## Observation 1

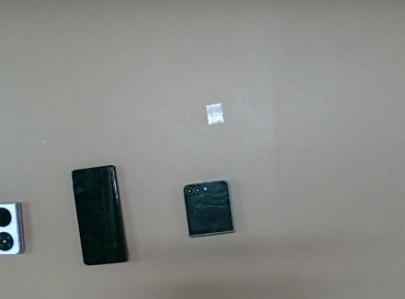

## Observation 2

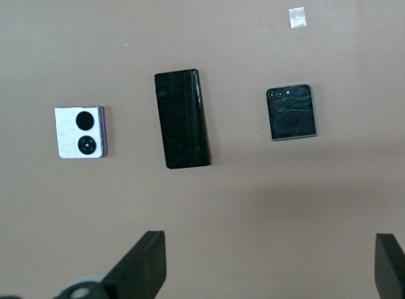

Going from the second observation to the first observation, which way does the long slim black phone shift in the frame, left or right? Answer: left
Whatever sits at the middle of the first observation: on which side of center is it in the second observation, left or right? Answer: right
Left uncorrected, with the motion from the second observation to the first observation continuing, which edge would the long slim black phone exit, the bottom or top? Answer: bottom
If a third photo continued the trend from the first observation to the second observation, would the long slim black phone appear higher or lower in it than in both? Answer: higher
